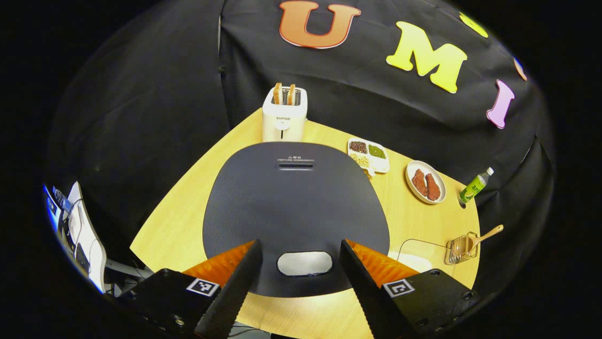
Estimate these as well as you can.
The segment joining the spot at pixel x=381, y=78 and the black cutting board @ x=294, y=210 has a length of 633 mm.
For the spot at pixel x=273, y=256 versus the spot at pixel x=383, y=224, the deeper object is the spot at pixel x=383, y=224.
Looking through the camera, the black cutting board @ x=294, y=210 is about 181 mm away.
From the viewpoint of this photo, the spot at pixel x=381, y=78 is 513 mm away.
The depth of the spot at pixel x=397, y=131 is 639 mm.
The depth of the spot at pixel x=234, y=120 is 840 mm.
As for the spot at pixel x=242, y=248 and the spot at pixel x=174, y=163, the farther away is the spot at pixel x=174, y=163.
